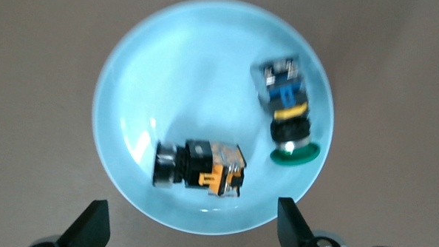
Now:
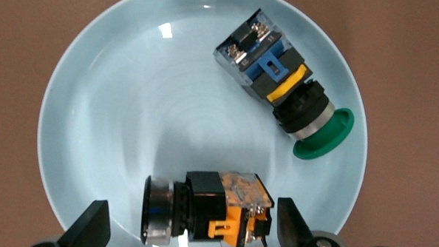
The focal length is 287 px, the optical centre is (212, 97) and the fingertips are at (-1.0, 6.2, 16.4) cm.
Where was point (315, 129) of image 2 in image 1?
[292, 148]
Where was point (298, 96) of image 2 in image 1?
[292, 122]
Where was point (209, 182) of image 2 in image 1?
[202, 147]
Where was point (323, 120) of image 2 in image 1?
[300, 144]
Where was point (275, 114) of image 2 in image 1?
[271, 126]
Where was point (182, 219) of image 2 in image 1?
[181, 171]
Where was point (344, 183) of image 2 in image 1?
[292, 189]
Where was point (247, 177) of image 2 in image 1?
[230, 147]
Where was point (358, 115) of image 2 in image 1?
[322, 152]
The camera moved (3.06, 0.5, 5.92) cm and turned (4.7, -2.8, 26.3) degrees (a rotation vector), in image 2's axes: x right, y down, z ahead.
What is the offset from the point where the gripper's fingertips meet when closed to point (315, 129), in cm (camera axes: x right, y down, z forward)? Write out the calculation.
Same point in image 1: (292, 148)
Lens distortion: small
Corrected for the turn = (292, 148) rotated by (-4.7, 2.8, -26.3) degrees = (328, 127)
Shift in x = 328 − 315 = 13 px
Pixels from centre = 328 − 212 = 116 px
Depth = (focal length × move right − pixels from centre × move ahead) ÷ shift = (287 × 3.06 − 116 × 5.92) ÷ 13 = (878.22 − 686.72) ÷ 13 = 191.5 ÷ 13 = 14.7 cm
Right of the camera = (x − centre x) × depth ÷ focal length = (315 − 212) × 14.7 ÷ 287 = 5.3 cm
Down from the camera = (y − centre y) × depth ÷ focal length = (129 − 97) × 14.7 ÷ 287 = 1.6 cm
From the fingertips = (right, down, depth) − fingertips = (5.3, 1.6, 14.7) − (-1.0, 6.2, 16.4) = (6.3, -4.6, -1.7) cm
Between the fingers? no
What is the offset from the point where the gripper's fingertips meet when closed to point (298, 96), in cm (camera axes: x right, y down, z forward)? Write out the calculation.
Same point in image 1: (292, 122)
Lens distortion: small
Corrected for the turn = (292, 122) rotated by (-4.7, 2.8, -26.3) degrees = (316, 103)
Shift in x = 316 − 298 = 18 px
Pixels from centre = 316 − 212 = 104 px
Depth = (focal length × move right − pixels from centre × move ahead) ÷ shift = (287 × 3.06 − 104 × 5.92) ÷ 18 = (878.22 − 615.68) ÷ 18 = 262.54 ÷ 18 = 14.6 cm
Right of the camera = (x − centre x) × depth ÷ focal length = (298 − 212) × 14.6 ÷ 287 = 4.4 cm
Down from the camera = (y − centre y) × depth ÷ focal length = (96 − 97) × 14.6 ÷ 287 = -0.1 cm
From the fingertips = (right, down, depth) − fingertips = (4.4, -0.1, 14.6) − (-1.0, 6.2, 16.4) = (5.4, -6.3, -1.8) cm
Between the fingers? no
